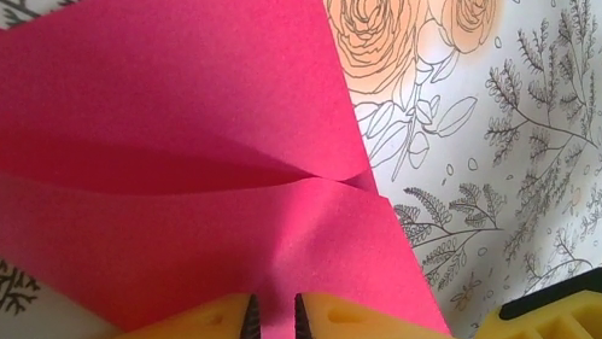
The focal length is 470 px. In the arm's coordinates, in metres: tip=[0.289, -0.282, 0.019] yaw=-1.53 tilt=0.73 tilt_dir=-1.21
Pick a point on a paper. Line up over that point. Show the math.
Paper: at (155, 128)
Where the gripper would land: (274, 311)
Gap right in the image ≈ -0.022 m
Gap up in the image ≈ 0.041 m
Image right, in the arm's axes = (cos(yaw), sin(yaw)) = (cos(-1.53), sin(-1.53)) = (0.041, -0.999)
Image up, in the arm's axes = (-sin(yaw), cos(yaw)) = (0.999, 0.041)
Move = gap right × image right + gap up × image up = -0.022 × (0.041, -0.999) + 0.041 × (0.999, 0.041) = (0.040, 0.024) m
Goal = tip + move = (0.289, -0.282) + (0.040, 0.024) = (0.329, -0.258) m
Length of the move = √(0.040² + 0.024²) = 0.047 m
Lined up before moving (within 0.02 m)? 0.047 ≥ 0.02, so no
